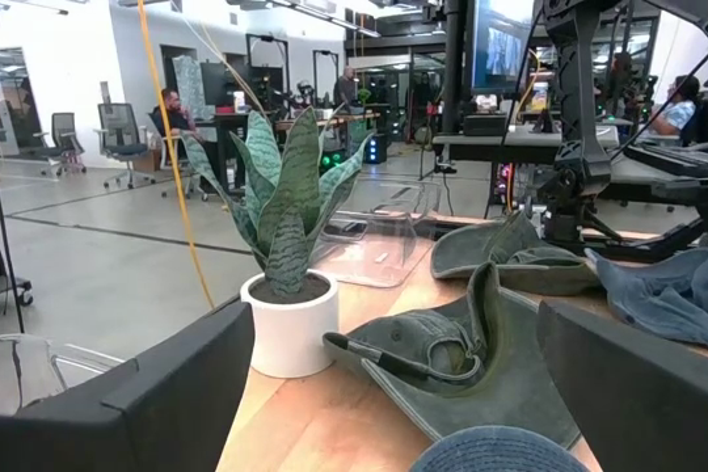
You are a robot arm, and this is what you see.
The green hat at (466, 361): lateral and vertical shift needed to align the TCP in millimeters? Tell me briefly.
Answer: Roughly 93 mm to the right and 178 mm down.
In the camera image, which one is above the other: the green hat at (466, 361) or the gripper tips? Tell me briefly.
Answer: In the camera image, the gripper tips are above the green hat at (466, 361).
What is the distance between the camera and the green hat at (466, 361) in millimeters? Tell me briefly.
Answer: 384 mm, roughly.
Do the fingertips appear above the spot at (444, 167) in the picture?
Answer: No.
